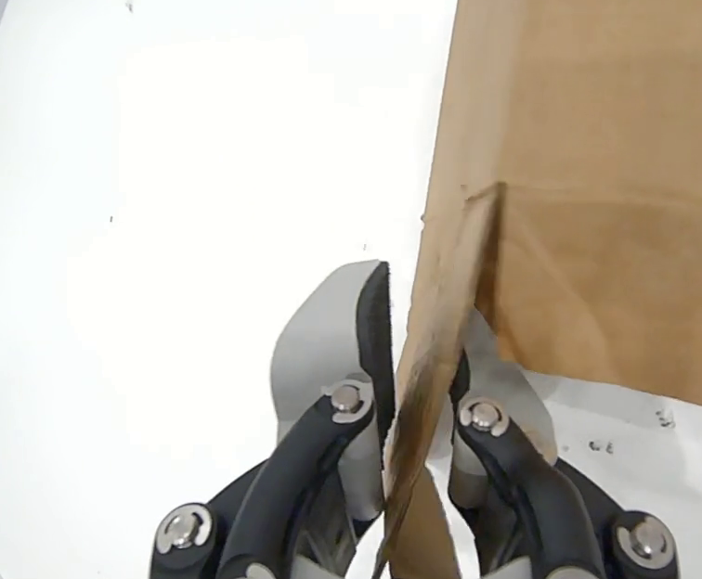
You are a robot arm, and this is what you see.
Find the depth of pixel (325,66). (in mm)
181 mm

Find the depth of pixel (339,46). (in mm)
177 mm

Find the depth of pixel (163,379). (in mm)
227 mm

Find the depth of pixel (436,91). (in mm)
157 mm

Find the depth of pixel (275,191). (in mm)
193 mm

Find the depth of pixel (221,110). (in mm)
208 mm

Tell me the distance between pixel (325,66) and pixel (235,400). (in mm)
147 mm

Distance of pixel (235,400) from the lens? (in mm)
204 mm

